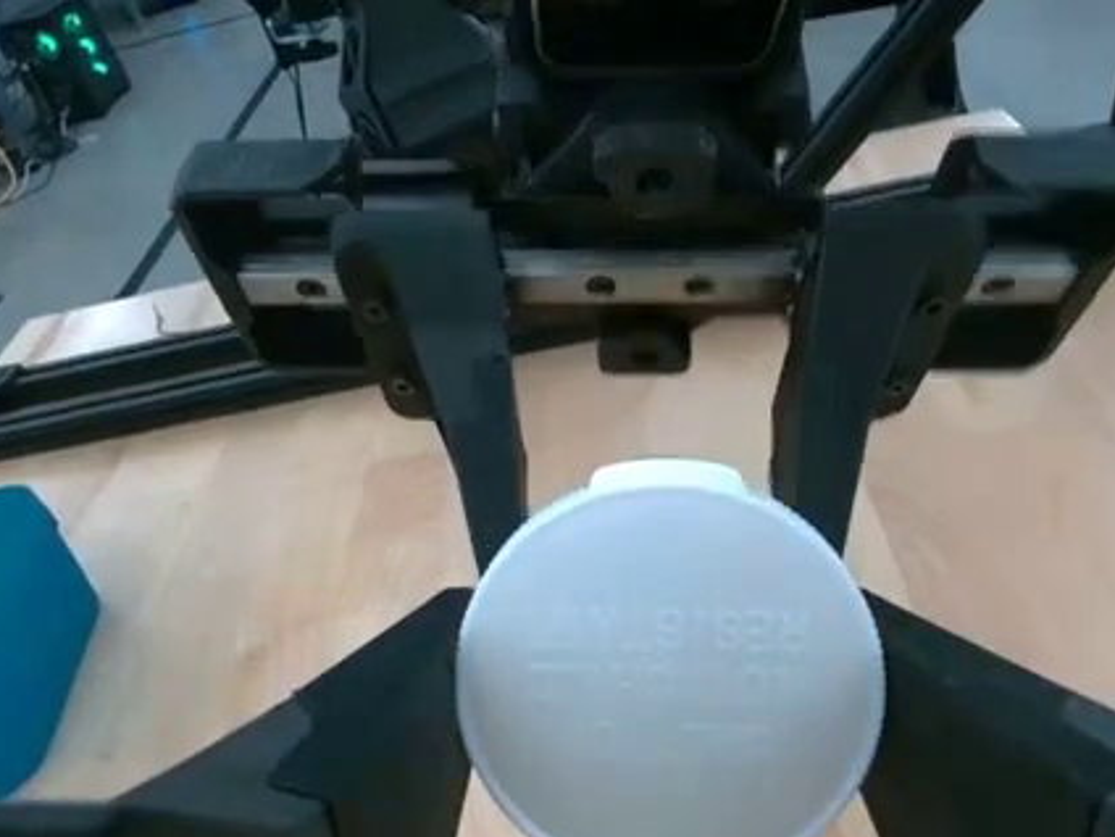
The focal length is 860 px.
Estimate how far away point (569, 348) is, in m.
0.478
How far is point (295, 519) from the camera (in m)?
0.423
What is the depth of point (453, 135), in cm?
39.5
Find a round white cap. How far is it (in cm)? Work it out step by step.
Location: (671, 661)
Edges: (518, 529), (823, 834)
Size in pixels = sqrt((823 - 518)**2 + (834 - 529)**2) = 431 px
True size ~ 4.3 cm
Depth = focal length * true size / size in pixels = 860 * 4.3 / 431 = 8.6 cm
